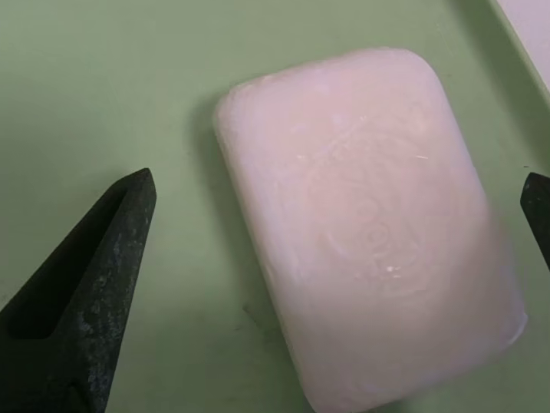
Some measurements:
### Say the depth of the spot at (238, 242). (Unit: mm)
143

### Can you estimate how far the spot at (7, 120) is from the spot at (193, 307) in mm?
76

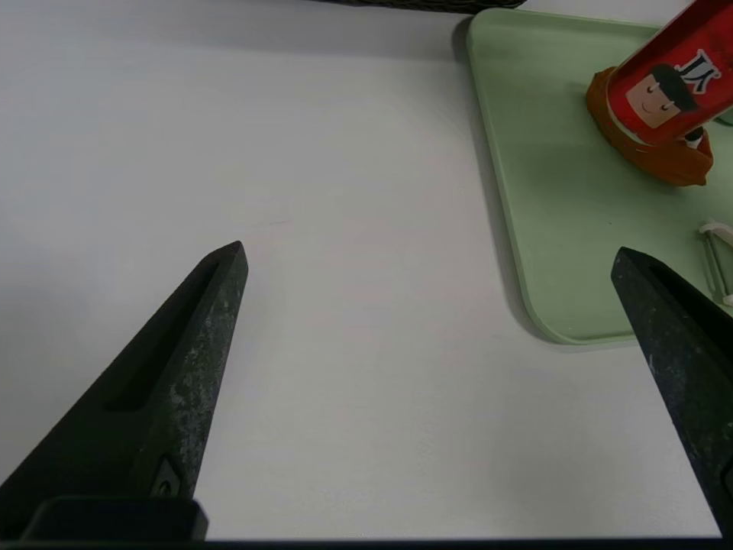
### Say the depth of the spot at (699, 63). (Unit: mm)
248

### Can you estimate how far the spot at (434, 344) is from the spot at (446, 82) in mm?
199

